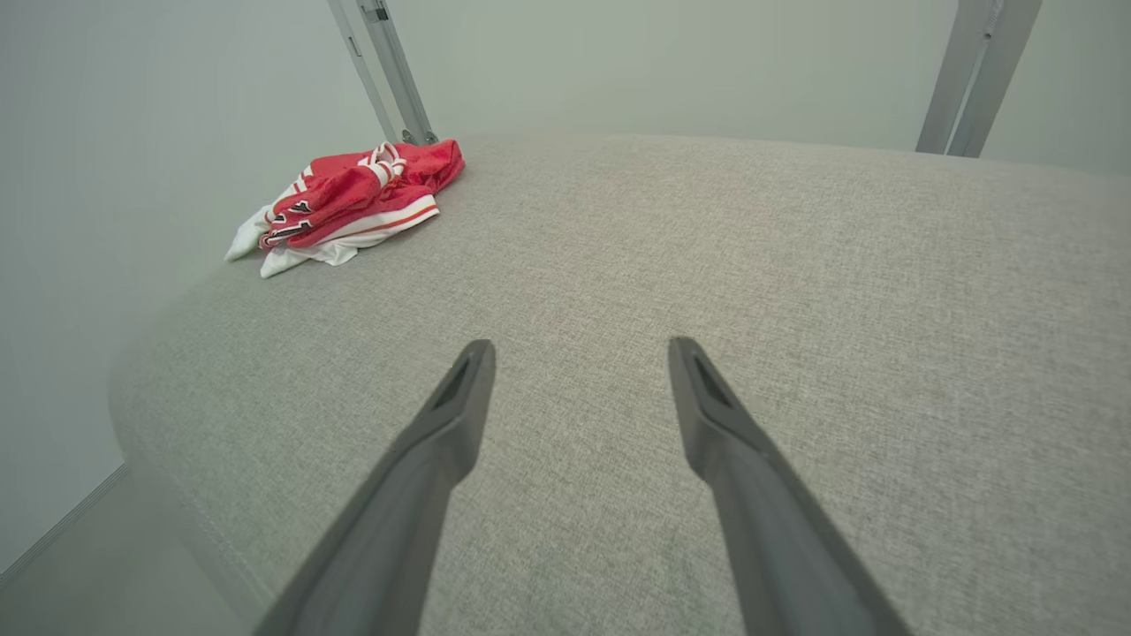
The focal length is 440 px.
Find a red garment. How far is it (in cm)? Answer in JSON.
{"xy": [351, 186], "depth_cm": 32.3}
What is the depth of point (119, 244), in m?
0.582
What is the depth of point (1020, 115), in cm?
49.2
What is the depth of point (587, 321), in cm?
24.3
